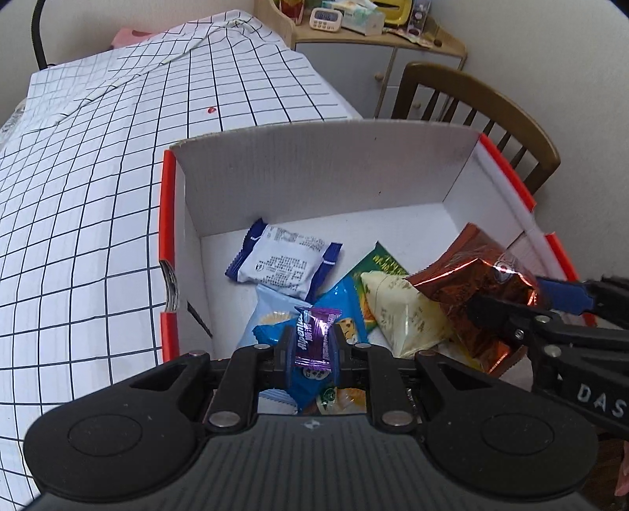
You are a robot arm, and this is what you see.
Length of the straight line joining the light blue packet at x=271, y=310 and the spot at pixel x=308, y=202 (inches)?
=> 4.2 inches
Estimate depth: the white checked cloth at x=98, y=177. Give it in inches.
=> 11.9 inches
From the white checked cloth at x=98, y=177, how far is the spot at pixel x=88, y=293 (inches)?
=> 6.9 inches
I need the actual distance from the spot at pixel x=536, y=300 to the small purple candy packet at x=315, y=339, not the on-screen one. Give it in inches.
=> 4.8 inches
